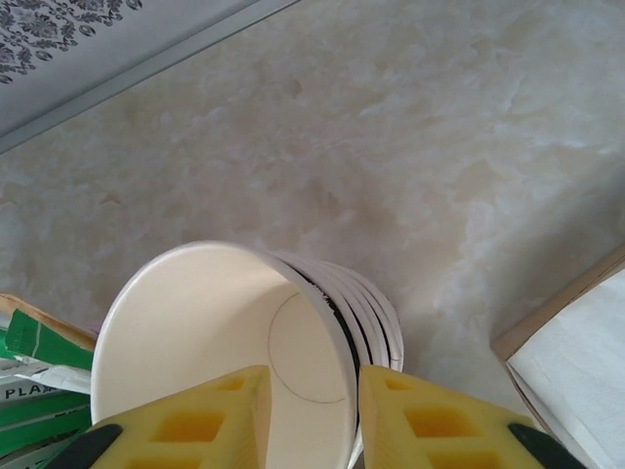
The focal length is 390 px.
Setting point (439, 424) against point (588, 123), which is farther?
point (588, 123)

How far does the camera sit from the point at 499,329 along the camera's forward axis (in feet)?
0.906

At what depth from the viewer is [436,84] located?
1.023 feet

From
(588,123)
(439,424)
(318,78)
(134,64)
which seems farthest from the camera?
(134,64)

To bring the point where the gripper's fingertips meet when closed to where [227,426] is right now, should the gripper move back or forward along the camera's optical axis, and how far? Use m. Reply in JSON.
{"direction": "back", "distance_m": 0.029}

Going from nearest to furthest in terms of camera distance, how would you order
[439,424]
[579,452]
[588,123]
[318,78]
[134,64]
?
[439,424] → [579,452] → [588,123] → [318,78] → [134,64]

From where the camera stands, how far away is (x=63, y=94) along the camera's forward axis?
0.448m

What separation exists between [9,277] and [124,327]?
1.383 ft

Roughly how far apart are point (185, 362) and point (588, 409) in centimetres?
22.8

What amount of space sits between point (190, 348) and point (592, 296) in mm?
229

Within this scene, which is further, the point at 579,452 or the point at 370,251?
the point at 370,251

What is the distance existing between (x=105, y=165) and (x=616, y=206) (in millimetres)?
461

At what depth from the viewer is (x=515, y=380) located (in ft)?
0.755

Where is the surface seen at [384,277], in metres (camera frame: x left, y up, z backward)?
(-0.057, -0.031, -0.306)

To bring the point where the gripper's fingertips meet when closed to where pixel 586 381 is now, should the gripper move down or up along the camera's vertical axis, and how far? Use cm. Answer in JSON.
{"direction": "down", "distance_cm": 4.9}

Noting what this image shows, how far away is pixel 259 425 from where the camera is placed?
7.9 centimetres

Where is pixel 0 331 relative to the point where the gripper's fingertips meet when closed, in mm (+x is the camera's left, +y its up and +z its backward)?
(109, 3, -38)

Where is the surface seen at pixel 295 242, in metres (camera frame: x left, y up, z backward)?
(0.015, -0.004, -0.333)

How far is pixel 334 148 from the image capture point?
13.08 inches

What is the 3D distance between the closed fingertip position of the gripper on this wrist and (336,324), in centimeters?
1.9

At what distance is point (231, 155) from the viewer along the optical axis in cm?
36.3

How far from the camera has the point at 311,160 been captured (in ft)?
1.108

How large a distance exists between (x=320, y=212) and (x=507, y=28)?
20.7 centimetres

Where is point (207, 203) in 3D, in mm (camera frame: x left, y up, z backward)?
(100, 33, -365)

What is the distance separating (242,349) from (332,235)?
0.529ft

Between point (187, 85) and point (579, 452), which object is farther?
point (187, 85)

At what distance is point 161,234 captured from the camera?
1.240ft
